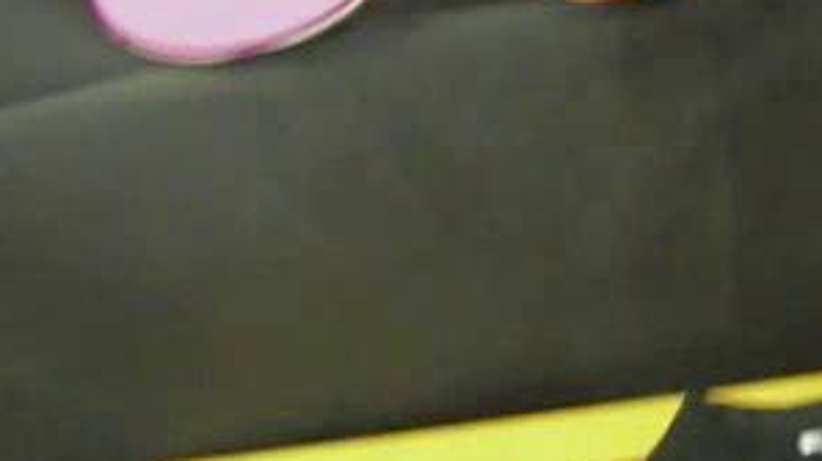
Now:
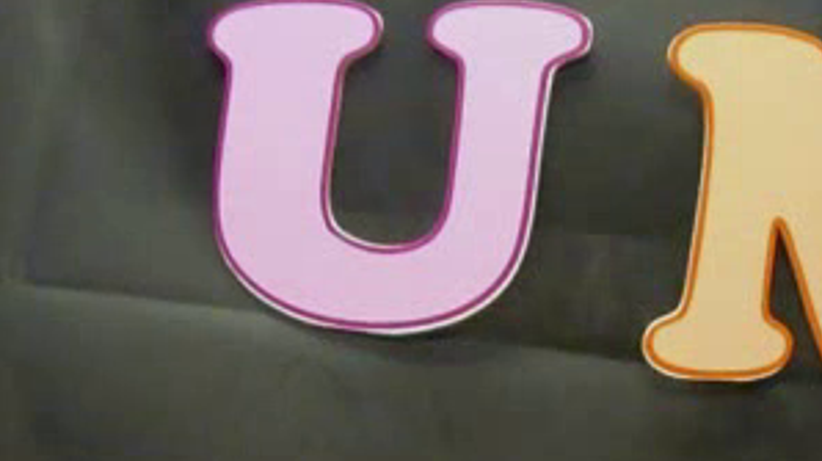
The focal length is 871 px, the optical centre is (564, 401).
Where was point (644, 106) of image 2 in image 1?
out of view
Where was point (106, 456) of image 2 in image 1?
[54, 260]
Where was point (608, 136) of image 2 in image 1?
out of view
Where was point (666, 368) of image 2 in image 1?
out of view
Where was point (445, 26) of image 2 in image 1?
out of view
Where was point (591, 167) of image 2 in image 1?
out of view
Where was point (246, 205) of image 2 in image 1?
out of view
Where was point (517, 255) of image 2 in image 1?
out of view
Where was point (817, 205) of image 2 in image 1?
out of view
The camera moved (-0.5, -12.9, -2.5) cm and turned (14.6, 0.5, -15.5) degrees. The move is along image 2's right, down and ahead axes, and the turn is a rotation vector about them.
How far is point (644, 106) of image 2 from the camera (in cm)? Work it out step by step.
Match in image 1: out of view, so can't triangulate
Depth by eye ≈ 61.4 cm
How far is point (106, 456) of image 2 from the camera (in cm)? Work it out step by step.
Match in image 1: (54, 260)
Lens distortion: too large to triangulate
Depth by eye ≈ 64.9 cm
